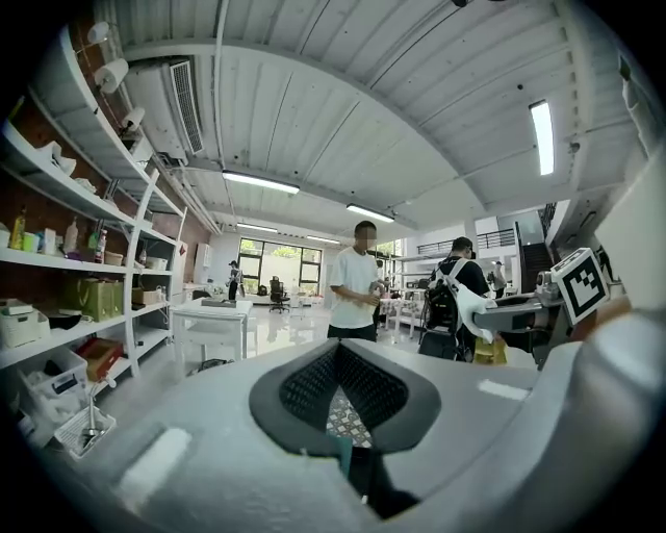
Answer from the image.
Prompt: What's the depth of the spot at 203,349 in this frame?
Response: The camera is 4.4 ft from the spot at 203,349.

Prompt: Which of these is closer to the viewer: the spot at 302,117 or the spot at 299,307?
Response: The spot at 302,117 is nearer.

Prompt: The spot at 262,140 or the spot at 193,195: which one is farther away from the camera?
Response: The spot at 193,195 sits farther back.

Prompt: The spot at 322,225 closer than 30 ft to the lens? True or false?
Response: true

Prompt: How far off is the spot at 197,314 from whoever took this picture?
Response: The camera is 3.0 ft from the spot at 197,314.

